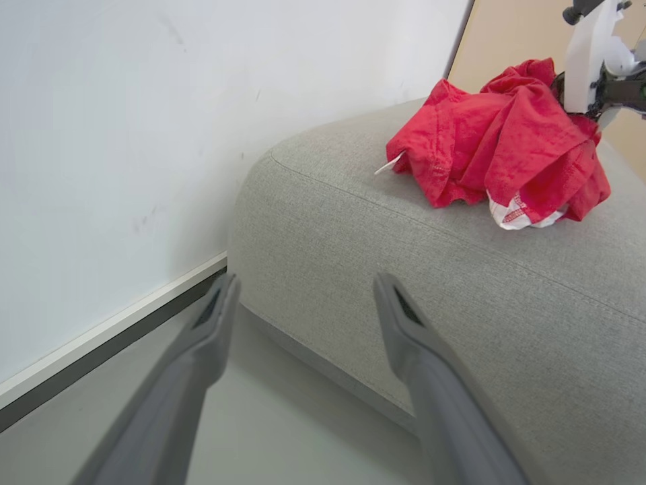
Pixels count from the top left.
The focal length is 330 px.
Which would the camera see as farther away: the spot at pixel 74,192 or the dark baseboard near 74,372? dark baseboard near 74,372
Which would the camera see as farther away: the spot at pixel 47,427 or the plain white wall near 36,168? spot at pixel 47,427
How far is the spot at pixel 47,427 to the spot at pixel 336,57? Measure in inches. 32.1
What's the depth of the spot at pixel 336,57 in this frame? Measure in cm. 70.9
